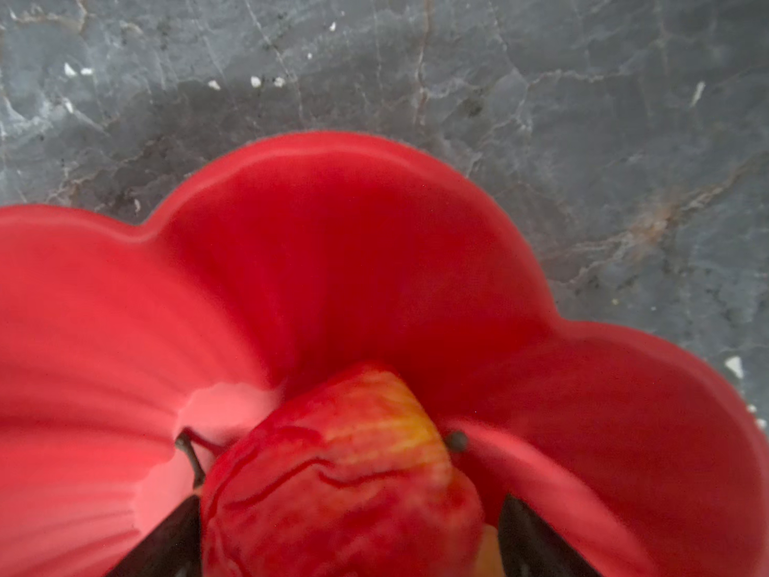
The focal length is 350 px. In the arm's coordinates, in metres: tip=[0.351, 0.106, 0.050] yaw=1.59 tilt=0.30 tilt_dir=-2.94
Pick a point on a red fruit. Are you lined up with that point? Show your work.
Red fruit: at (337, 487)
Where the gripper would land: (351, 513)
Offset right in the image ≈ -0.002 m
Offset up in the image ≈ 0.022 m
Image right, in the arm's axes = (cos(yaw), sin(yaw)) = (cos(1.59), sin(1.59)) = (-0.019, 1.000)
Image up, in the arm's axes = (-sin(yaw), cos(yaw)) = (-1.000, -0.019)
Move = offset right × image right + offset up × image up = -0.002 × (-0.019, 1.000) + 0.022 × (-1.000, -0.019) = (-0.022, -0.002) m
Goal = tip + move = (0.351, 0.106) + (-0.022, -0.002) = (0.329, 0.104) m
Distance to move = √((-0.022)² + (-0.002)²) = 0.022 m
Lined up (within 0.02 m)? 0.022 ≥ 0.02, so no
